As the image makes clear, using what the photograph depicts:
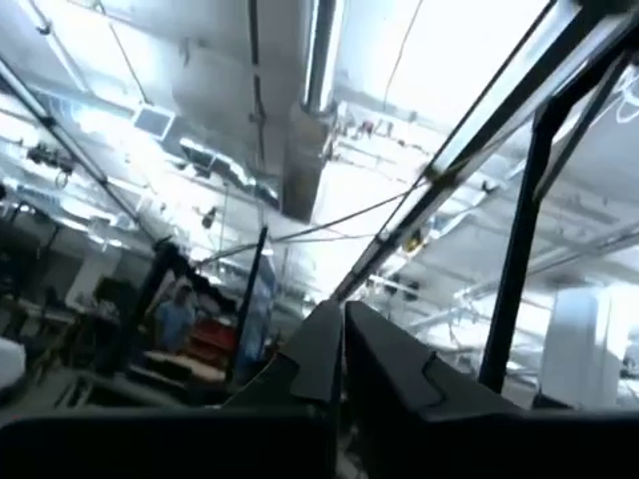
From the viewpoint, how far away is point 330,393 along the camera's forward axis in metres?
0.06

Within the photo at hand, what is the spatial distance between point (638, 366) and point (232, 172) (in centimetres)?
357.7

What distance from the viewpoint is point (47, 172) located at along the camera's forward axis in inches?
151.75

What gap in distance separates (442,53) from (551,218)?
1315mm

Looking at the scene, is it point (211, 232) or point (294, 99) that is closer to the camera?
point (294, 99)

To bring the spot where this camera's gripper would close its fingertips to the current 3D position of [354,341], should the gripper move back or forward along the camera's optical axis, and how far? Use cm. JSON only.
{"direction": "back", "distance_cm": 2.3}

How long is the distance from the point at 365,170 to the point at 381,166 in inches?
4.73

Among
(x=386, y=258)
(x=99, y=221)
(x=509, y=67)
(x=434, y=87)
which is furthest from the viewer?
(x=99, y=221)

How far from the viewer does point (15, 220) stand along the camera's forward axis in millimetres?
3837

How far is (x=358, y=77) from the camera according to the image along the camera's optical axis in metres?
2.07

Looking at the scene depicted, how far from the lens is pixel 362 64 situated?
199.7 cm

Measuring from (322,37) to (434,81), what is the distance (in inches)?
22.32

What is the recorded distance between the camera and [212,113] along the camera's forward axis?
270.7 cm

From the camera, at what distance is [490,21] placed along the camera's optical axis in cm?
163.6

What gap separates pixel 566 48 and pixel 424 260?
222.3 cm

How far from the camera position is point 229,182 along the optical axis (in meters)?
3.33

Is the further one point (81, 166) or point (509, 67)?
point (81, 166)

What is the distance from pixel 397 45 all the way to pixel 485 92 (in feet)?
1.41

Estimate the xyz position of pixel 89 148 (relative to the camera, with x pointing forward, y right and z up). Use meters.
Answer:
(3.499, -1.906, 0.756)

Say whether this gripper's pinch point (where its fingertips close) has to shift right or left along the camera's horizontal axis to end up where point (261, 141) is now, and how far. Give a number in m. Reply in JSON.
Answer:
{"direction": "left", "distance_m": 0.385}

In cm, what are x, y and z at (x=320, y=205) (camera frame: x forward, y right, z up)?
(318.7, 0.1, 24.9)

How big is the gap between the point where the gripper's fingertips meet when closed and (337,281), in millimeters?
3928

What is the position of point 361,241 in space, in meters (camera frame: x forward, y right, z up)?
(3.422, 0.326, -0.016)

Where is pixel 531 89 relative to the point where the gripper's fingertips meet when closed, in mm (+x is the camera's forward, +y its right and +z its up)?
(1432, 741, 548)

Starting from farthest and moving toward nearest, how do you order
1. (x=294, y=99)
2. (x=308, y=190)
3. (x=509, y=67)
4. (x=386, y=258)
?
(x=386, y=258) → (x=308, y=190) → (x=294, y=99) → (x=509, y=67)

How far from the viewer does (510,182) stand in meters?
2.44

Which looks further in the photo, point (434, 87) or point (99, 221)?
point (99, 221)
